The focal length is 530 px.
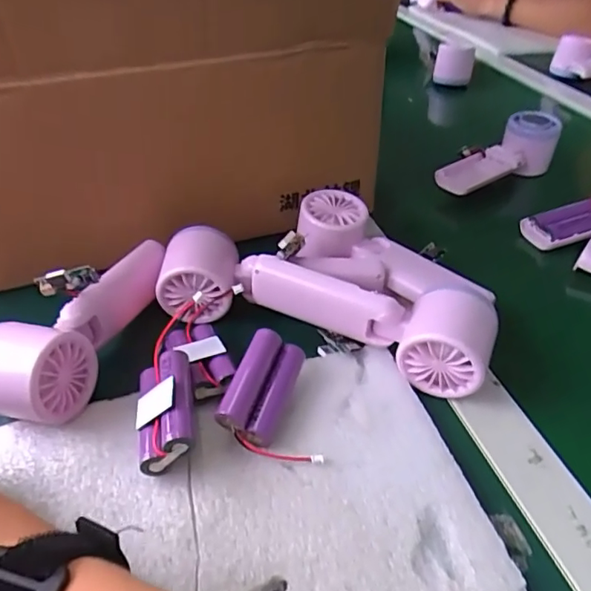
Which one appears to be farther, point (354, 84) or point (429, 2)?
point (429, 2)

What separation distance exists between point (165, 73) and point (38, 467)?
0.887 feet

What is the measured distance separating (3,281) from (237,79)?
24.3cm

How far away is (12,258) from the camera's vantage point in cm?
41.0

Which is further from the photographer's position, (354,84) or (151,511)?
(354,84)

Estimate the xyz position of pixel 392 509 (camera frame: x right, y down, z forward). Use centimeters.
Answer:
(5.1, 11.3, 28.0)

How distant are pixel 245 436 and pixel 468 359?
14.0 cm

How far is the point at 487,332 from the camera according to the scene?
0.339 metres

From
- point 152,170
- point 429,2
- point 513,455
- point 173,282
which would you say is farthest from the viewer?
point 429,2

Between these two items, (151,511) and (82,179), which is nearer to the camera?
(151,511)

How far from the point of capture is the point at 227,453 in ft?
0.997

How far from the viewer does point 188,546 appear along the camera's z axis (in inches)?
10.40

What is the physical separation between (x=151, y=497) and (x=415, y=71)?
1329mm

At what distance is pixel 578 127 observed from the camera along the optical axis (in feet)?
2.711

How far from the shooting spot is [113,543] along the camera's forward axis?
0.212 m

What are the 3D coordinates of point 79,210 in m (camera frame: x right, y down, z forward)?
(-0.281, -0.111, 0.693)

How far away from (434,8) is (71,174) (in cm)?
95.4

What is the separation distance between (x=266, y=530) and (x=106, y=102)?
34.0 cm

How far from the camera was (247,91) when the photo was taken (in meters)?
0.445

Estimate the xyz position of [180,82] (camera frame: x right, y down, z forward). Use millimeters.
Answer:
(-88, -163, 407)

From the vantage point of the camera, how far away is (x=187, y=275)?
14.83 inches

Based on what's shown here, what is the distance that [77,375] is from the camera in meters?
0.326

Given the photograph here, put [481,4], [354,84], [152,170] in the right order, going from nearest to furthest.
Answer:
[354,84]
[152,170]
[481,4]
